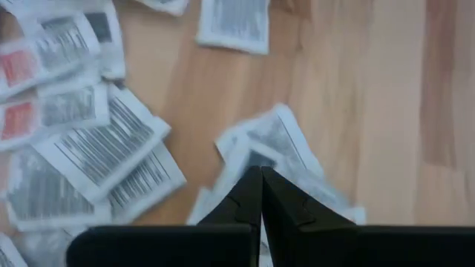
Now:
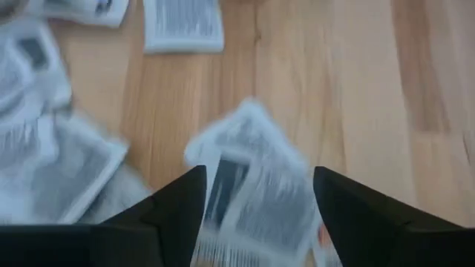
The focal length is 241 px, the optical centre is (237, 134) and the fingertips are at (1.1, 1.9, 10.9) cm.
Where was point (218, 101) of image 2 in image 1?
[254, 100]
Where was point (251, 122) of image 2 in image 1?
[280, 125]
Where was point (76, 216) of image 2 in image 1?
[114, 183]
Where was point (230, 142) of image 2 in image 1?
[260, 139]
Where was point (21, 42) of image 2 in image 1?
[87, 16]
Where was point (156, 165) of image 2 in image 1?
[191, 150]
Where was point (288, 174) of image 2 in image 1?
[306, 176]
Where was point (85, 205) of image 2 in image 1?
[124, 174]
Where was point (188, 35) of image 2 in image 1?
[238, 34]
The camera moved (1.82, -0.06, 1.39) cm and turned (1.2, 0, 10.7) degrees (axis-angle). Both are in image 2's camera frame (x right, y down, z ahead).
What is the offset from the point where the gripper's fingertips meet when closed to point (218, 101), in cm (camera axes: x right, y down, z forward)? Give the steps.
Same point in image 1: (254, 100)
Lens distortion: small
Without the rotation = (254, 100) rotated by (-1.2, 0, -10.7) degrees = (248, 103)
Parallax in x = 248 - 218 = 30 px
Pixels from centre = 248 - 237 = 11 px
Depth = (focal length × move right - pixels from centre × move ahead) / parallax = (241 × 1.82 - 11 × 1.39) / 30 = (438.62 - 15.29) / 30 = 423.33 / 30 = 14.1 cm
Right of the camera = (x - centre x) × depth / focal length = (218 - 237) × 14.1 / 241 = -1.1 cm
Down from the camera = (y - centre y) × depth / focal length = (101 - 134) × 14.1 / 241 = -1.9 cm
From the fingertips = (right, down, depth) - fingertips = (-1.1, -1.9, 14.1) - (1.1, 1.9, 10.9) = (-2.2, -3.8, 3.2) cm
Would the fingertips close on that exact spot? no
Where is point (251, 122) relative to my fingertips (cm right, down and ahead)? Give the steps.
Same point in image 1: (280, 125)
Lens distortion: small
Without the rotation = (280, 125) rotated by (-1.2, 0, -10.7) degrees = (278, 122)
Parallax in x = 278 - 251 = 27 px
Pixels from centre = 278 - 237 = 41 px
Depth = (focal length × move right - pixels from centre × move ahead) / parallax = (241 × 1.82 - 41 × 1.39) / 27 = (438.62 - 56.99) / 27 = 381.63 / 27 = 14.1 cm
Right of the camera = (x - centre x) × depth / focal length = (251 - 237) × 14.1 / 241 = 0.8 cm
Down from the camera = (y - centre y) × depth / focal length = (122 - 134) × 14.1 / 241 = -0.7 cm
From the fingertips = (right, down, depth) - fingertips = (0.8, -0.7, 14.1) - (1.1, 1.9, 10.9) = (-0.3, -2.6, 3.2) cm
Would the fingertips close on that exact spot? no
